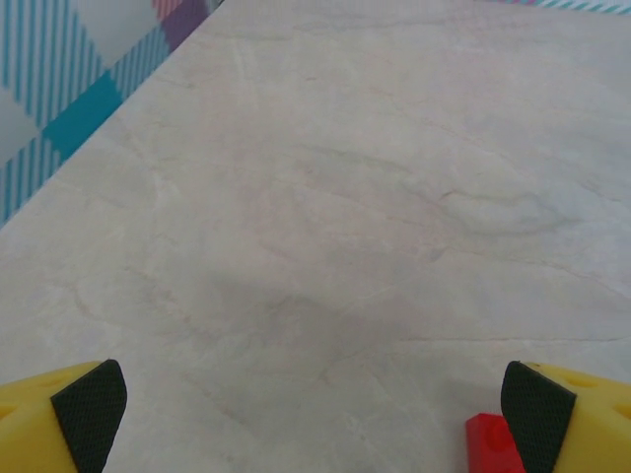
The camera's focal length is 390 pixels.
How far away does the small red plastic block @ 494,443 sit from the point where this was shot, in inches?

~5.4 in.

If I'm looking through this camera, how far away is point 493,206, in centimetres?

~22.3 cm.

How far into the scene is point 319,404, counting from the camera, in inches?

~6.7 in.

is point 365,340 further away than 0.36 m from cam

No.

